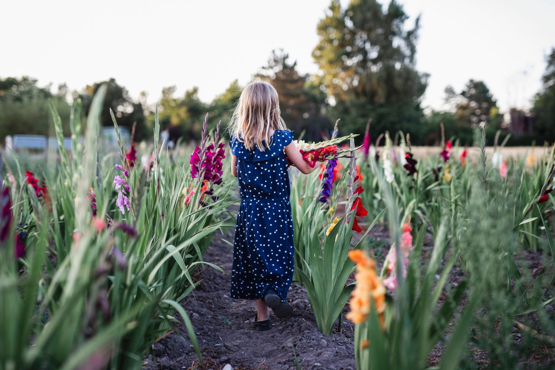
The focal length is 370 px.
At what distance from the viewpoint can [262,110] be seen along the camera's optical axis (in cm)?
236

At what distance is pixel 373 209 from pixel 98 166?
3.46 m

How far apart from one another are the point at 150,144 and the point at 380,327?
4.09m

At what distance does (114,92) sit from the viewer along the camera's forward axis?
36188mm

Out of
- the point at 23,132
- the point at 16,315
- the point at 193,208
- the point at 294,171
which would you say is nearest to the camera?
the point at 16,315

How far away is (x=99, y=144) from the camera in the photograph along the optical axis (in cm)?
181

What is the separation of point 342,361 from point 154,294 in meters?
0.94

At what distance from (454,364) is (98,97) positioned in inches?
47.4

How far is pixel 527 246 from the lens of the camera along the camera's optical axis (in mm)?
3514

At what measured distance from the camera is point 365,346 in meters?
1.21

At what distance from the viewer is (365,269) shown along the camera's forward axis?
1071 mm

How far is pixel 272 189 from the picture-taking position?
7.85 ft

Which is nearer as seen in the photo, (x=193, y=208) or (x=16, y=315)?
(x=16, y=315)

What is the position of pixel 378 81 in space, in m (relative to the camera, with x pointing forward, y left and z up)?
(27.83, -7.56, 7.72)

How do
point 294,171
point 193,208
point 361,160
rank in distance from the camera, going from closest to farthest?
point 193,208
point 294,171
point 361,160

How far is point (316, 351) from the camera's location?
184 centimetres

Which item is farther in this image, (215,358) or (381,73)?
(381,73)

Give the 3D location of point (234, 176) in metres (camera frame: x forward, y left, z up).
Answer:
(2.54, 0.29, 0.06)

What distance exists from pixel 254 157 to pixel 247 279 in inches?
30.9

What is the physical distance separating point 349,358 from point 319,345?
0.67ft

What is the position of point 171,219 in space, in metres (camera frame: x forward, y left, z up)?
(1.95, 0.55, -0.18)

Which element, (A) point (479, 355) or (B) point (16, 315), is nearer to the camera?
(B) point (16, 315)

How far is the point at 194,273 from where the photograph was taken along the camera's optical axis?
9.50ft
